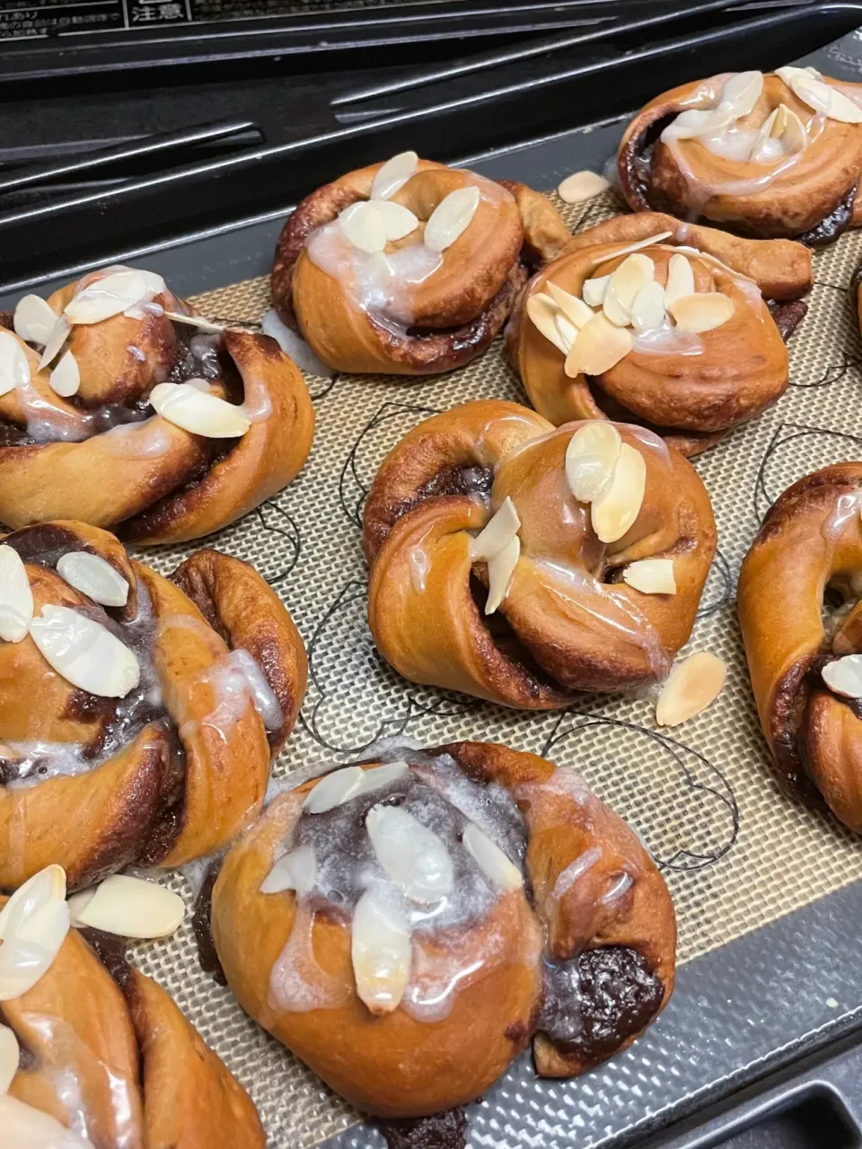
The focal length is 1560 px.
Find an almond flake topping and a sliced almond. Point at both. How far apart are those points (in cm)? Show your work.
Almond flake topping: pixel (129, 907), depth ≈ 32.7 cm
Sliced almond: pixel (380, 952), depth ≈ 29.9 cm
Gap across the image ≈ 5.4 cm
Depth gap = 32.7 - 29.9 = 2.8 cm
Straight-line distance = √(gap across the image² + depth gap²) = √(5.4² + 2.8²) = 6.1 cm
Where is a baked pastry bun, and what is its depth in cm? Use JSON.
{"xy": [443, 925], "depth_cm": 30.4}
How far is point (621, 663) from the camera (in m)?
0.346
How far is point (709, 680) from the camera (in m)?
0.370
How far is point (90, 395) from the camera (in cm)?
37.1
